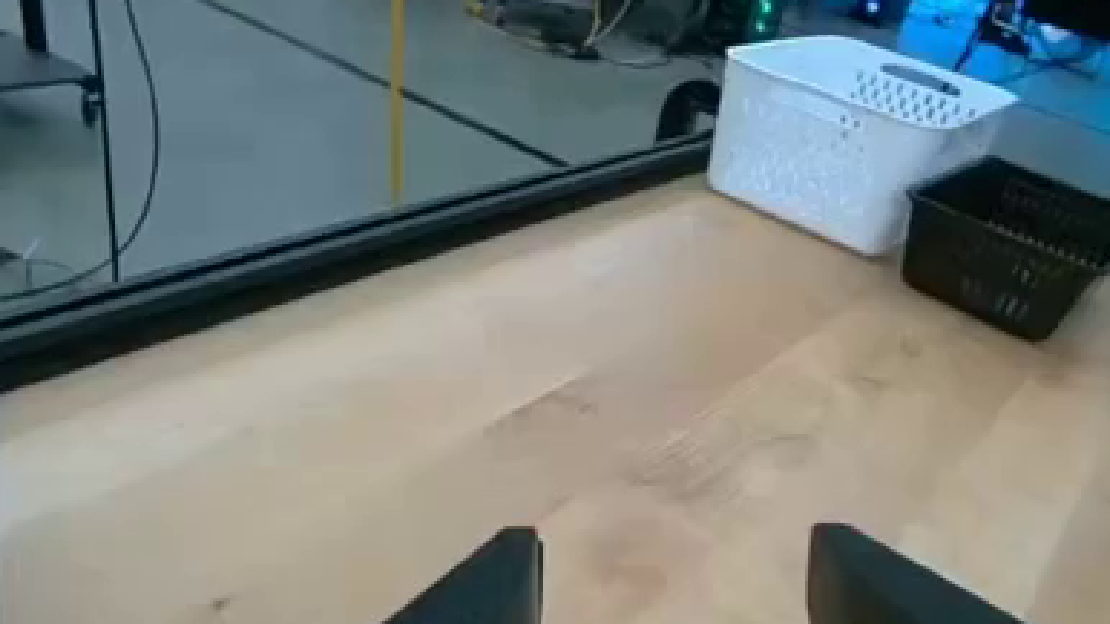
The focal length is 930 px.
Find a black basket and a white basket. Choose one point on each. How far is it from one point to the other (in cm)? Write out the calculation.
Black basket: pixel (987, 242), depth ~ 49.0 cm
White basket: pixel (852, 122), depth ~ 52.9 cm
Difference across the image ~ 9.6 cm
Depth difference = 52.9 - 49.0 = 3.9 cm
Distance = sqrt(difference across the image**2 + depth difference**2) = sqrt(9.6**2 + 3.9**2) = 10.4 cm
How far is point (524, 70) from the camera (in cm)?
394.6
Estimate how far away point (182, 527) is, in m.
0.28
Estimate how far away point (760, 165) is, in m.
0.58
